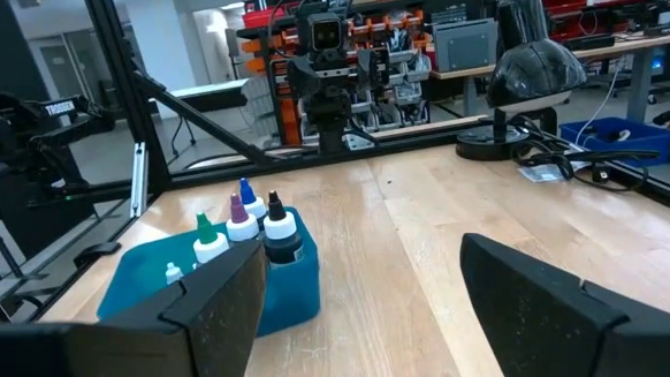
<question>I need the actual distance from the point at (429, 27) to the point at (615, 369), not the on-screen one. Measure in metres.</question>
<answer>2.449 m.</answer>
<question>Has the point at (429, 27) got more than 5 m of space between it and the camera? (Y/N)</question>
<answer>N.</answer>
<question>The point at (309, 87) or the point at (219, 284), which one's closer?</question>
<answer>The point at (219, 284).</answer>
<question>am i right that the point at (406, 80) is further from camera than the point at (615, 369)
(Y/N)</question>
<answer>Y.</answer>
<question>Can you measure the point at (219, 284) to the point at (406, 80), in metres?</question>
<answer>2.288 m.</answer>
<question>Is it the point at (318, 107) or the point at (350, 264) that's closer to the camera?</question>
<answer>The point at (350, 264).</answer>
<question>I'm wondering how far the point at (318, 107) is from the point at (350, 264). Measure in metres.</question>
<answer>0.368 m.</answer>
